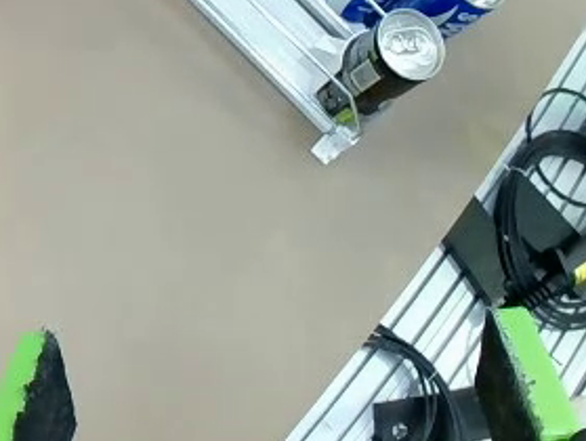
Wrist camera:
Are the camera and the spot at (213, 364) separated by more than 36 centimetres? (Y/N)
Y

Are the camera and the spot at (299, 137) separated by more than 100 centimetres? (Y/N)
N

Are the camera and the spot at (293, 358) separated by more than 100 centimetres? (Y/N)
N

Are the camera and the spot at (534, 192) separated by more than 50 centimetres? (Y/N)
Y

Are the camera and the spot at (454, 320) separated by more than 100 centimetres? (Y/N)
N

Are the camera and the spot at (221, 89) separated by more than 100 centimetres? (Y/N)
N

